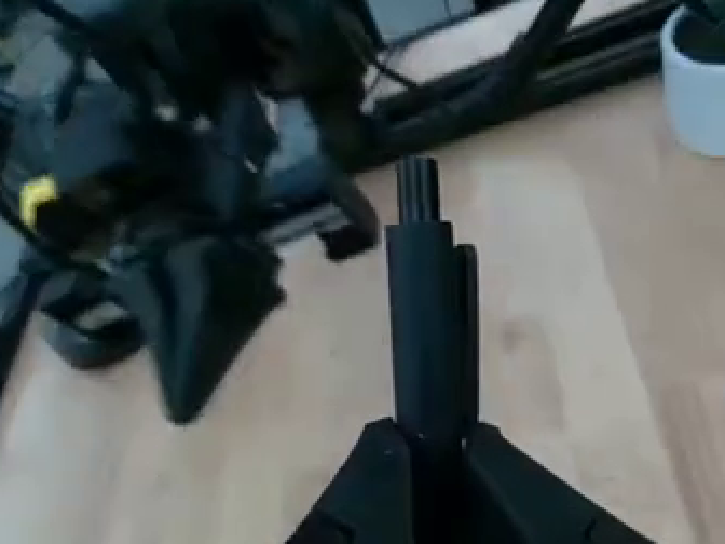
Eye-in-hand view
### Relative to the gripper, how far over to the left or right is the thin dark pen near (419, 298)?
left: 3mm

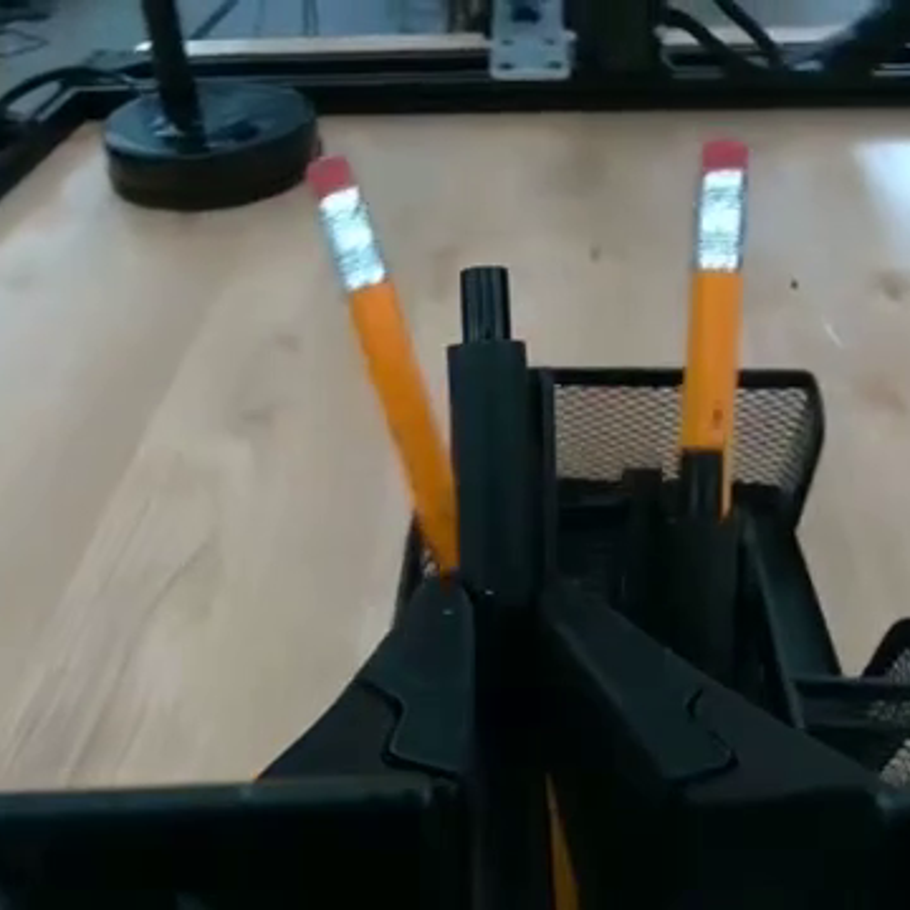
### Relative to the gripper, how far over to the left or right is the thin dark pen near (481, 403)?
left: 3mm

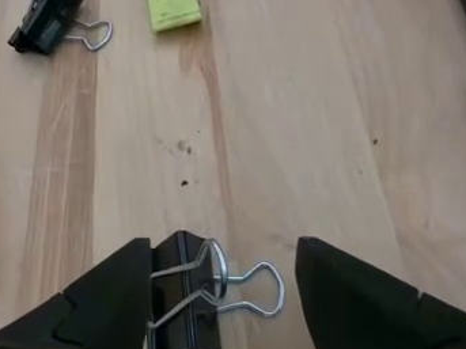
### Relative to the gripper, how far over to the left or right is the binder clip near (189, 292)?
left: 8mm

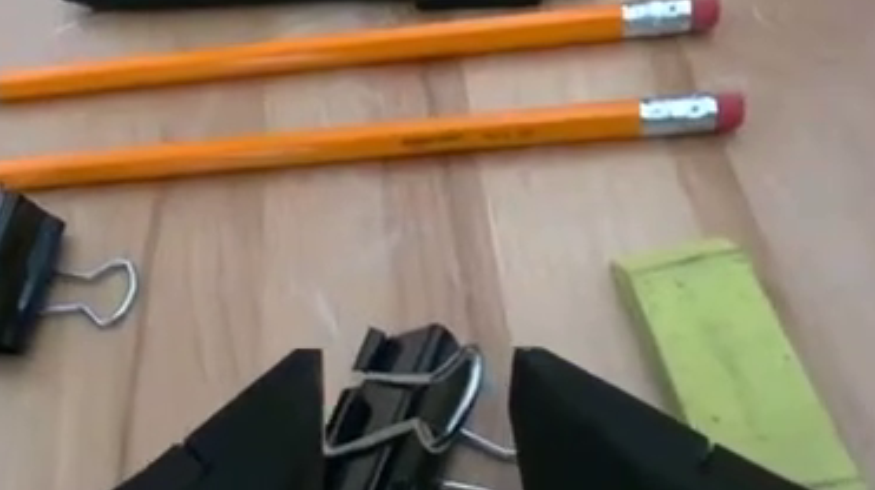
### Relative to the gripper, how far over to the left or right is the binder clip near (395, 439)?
left: 2mm

